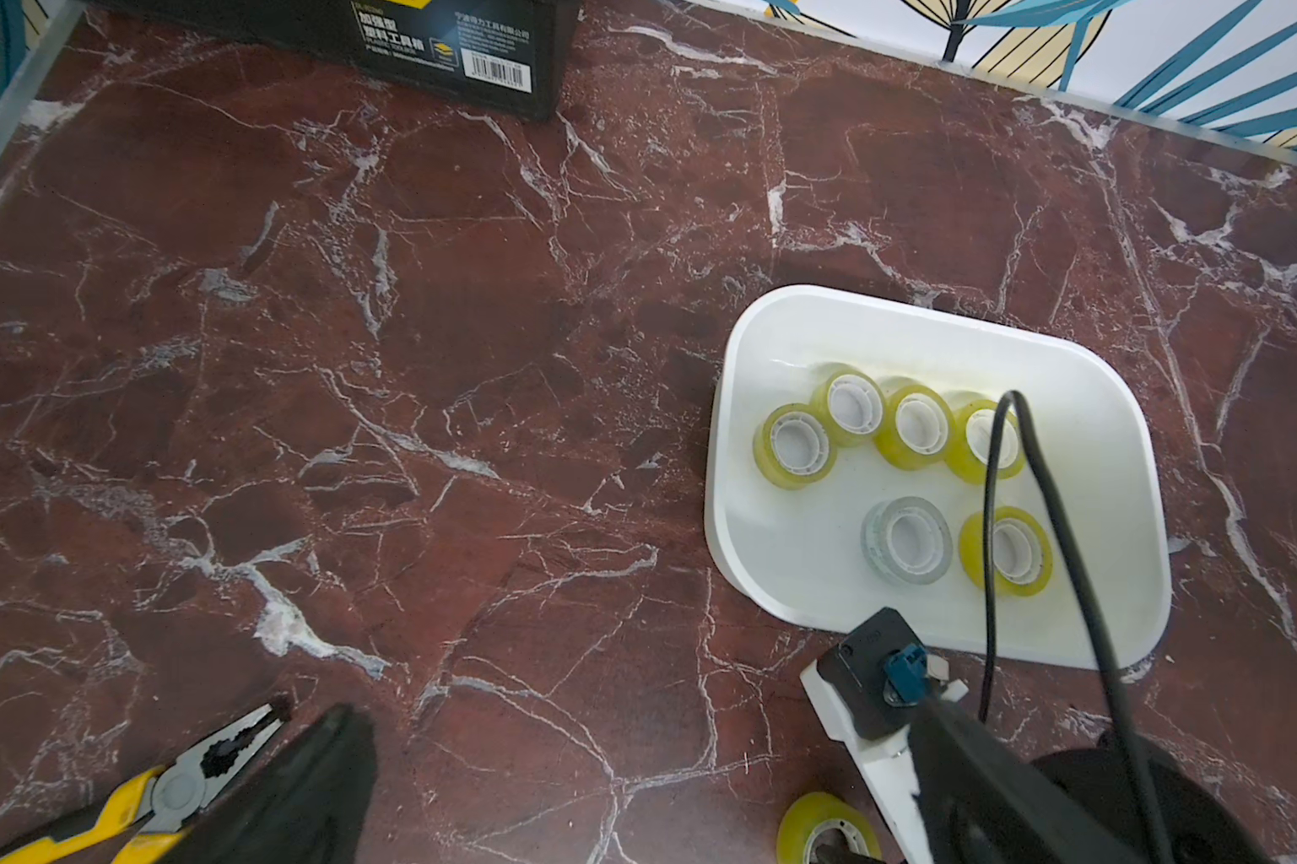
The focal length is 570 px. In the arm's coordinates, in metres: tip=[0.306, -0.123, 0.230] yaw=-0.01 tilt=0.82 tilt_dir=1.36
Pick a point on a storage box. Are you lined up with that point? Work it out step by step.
Storage box: at (794, 322)
Spot straight below the gripper: (556, 647)
Error right in the picture: about 0.125 m
Error up in the picture: about 0.162 m
Picture right, in the arm's axes = (cos(yaw), sin(yaw)) = (cos(-0.01), sin(-0.01)) = (1.000, -0.010)
Picture up, in the arm's axes = (-sin(yaw), cos(yaw)) = (0.010, 1.000)
Move = error right * picture right + error up * picture up = 0.125 * (1.000, -0.010) + 0.162 * (0.010, 1.000) = (0.127, 0.161) m
Target = tip + move = (0.306, -0.123) + (0.127, 0.161) = (0.433, 0.038) m
Length of the move = sqrt(0.127^2 + 0.161^2) = 0.205 m
Lined up (within 0.02 m)? 0.205 >= 0.02, so no
